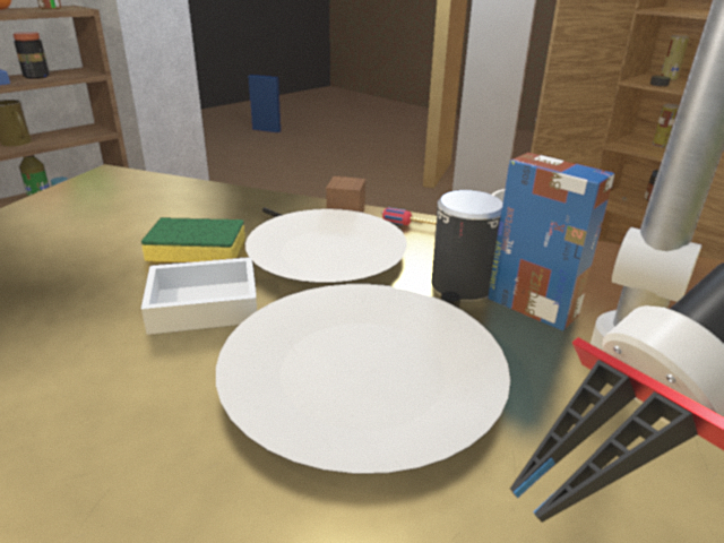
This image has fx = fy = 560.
the tray seen at (198, 287) vs the screwdriver seen at (402, 217), which is further away
Reply in plain English.
Comparing the tray seen at (198, 287) with the screwdriver seen at (402, 217), the object at greater depth is the screwdriver.

Now find how far pixel (294, 220) is from the screwdriver seen at (402, 217). Round it. Reply in plain English.
Taking depth into account, the screwdriver seen at (402, 217) and pixel (294, 220) are 0.15 m apart.

I want the depth gap: how far behind the sponge seen at (194, 240) is the cube seen at (346, 194)? Round it. Reply in plain English.
Relative to the sponge seen at (194, 240), the cube seen at (346, 194) is further back by 0.11 m.

Estimate depth: pixel (668, 45). Round it. Reply in plain English.
The distance between the camera and pixel (668, 45) comes out to 1.87 m.

Find the real distance, not the image one, between the tray seen at (198, 287) and pixel (316, 184). Round it. Reply in plain English.
A straight line from the tray seen at (198, 287) to pixel (316, 184) would be 2.09 m long.

